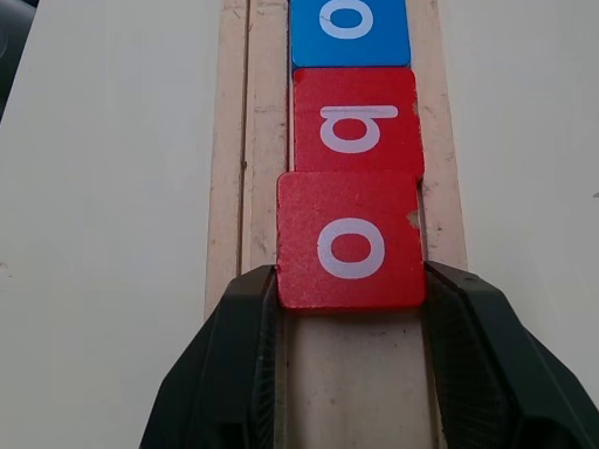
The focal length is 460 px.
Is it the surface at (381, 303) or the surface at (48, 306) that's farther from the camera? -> the surface at (48, 306)
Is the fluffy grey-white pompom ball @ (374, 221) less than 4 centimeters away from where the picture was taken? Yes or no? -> I can't tell, because I don't see any fluffy grey-white pompom ball.
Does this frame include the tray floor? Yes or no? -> yes
